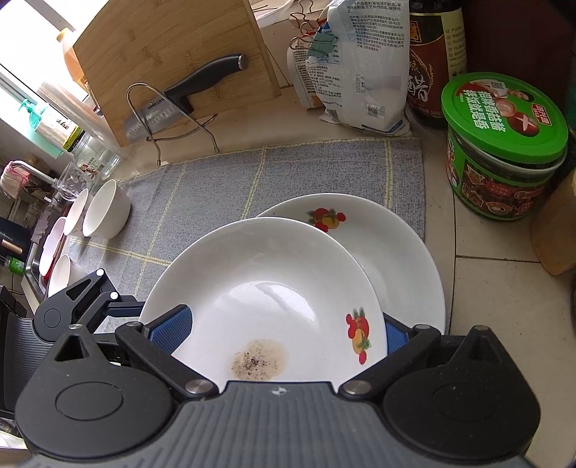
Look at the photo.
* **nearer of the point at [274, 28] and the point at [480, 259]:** point at [480, 259]
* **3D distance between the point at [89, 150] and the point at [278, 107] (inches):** 18
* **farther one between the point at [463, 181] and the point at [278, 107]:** point at [278, 107]
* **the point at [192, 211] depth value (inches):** 13
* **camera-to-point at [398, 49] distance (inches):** 6
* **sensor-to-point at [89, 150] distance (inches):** 19
